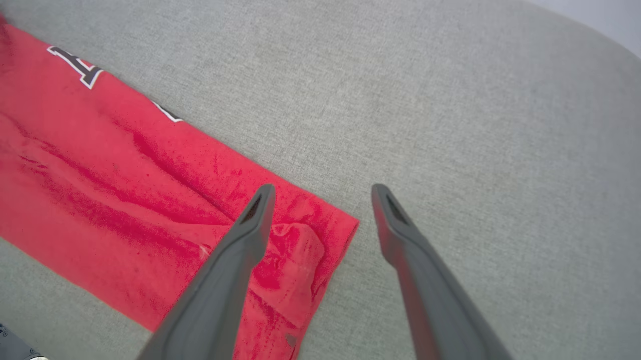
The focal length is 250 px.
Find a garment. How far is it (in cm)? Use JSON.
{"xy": [127, 190], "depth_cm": 17.4}
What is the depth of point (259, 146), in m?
0.184
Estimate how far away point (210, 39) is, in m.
0.212
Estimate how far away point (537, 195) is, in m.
0.180
